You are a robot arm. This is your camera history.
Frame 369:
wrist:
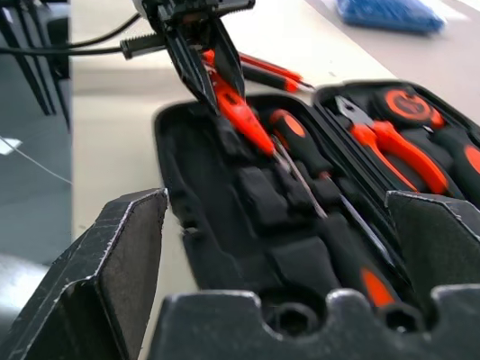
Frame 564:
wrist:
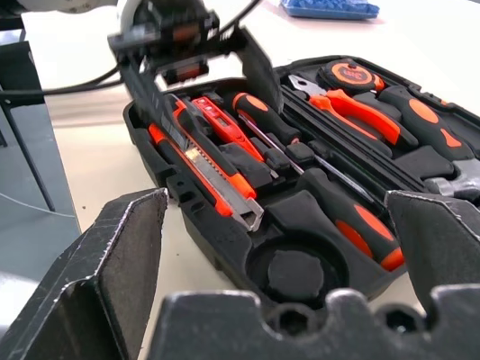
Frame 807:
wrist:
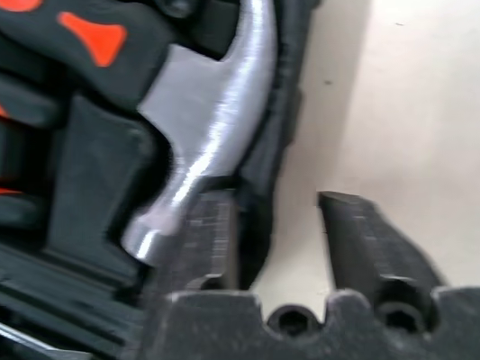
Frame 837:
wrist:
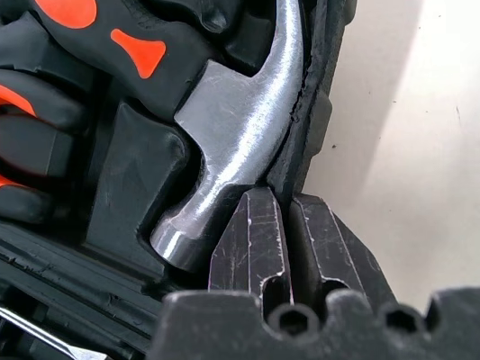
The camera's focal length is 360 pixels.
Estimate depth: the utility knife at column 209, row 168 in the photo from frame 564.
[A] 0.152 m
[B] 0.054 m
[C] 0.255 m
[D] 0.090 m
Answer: [C] 0.255 m
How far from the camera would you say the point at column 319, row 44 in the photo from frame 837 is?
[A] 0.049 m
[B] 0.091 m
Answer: [B] 0.091 m
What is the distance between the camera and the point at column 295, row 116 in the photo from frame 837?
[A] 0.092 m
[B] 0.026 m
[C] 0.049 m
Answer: [A] 0.092 m
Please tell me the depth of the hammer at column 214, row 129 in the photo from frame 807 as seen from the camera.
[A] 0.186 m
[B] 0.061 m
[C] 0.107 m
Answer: [C] 0.107 m
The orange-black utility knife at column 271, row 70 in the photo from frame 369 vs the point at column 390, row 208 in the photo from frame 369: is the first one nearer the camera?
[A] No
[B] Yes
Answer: [A] No
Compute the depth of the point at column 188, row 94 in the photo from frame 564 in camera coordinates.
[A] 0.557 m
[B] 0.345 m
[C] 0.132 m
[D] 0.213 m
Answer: [B] 0.345 m
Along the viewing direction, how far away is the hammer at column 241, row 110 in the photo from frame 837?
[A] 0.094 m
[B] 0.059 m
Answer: [A] 0.094 m
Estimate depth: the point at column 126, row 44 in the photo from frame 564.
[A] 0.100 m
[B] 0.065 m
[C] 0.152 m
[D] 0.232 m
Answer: [D] 0.232 m
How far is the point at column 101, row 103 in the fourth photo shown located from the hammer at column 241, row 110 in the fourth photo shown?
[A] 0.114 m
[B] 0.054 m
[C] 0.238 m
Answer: [B] 0.054 m
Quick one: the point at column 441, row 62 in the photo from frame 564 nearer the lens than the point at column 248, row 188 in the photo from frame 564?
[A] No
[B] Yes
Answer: [A] No
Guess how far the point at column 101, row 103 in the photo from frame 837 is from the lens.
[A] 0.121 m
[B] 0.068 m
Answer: [A] 0.121 m
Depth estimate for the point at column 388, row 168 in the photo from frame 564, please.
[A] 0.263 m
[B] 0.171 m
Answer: [A] 0.263 m
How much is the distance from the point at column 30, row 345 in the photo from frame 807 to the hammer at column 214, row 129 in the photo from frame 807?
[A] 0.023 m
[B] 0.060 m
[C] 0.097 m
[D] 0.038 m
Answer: [C] 0.097 m
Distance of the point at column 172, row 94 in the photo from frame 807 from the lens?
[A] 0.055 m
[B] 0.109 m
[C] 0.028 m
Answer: [B] 0.109 m
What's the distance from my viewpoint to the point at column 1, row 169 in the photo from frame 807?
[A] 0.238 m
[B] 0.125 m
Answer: [B] 0.125 m
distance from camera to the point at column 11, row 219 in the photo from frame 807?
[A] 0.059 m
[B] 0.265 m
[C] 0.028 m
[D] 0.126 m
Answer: [D] 0.126 m
